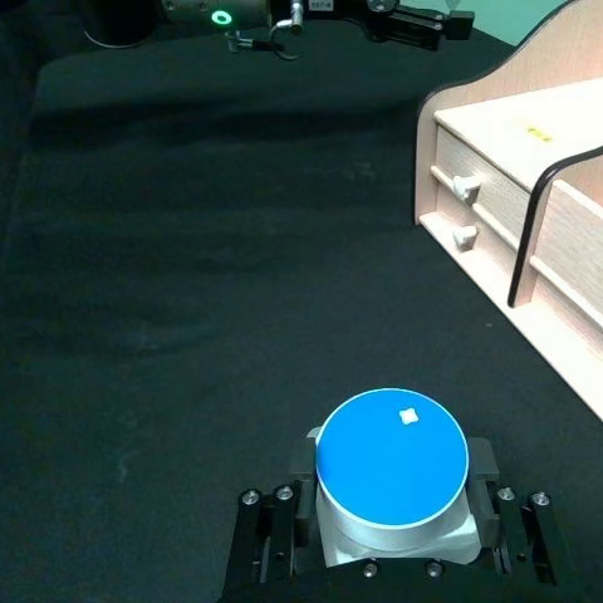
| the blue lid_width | 4.6 cm |
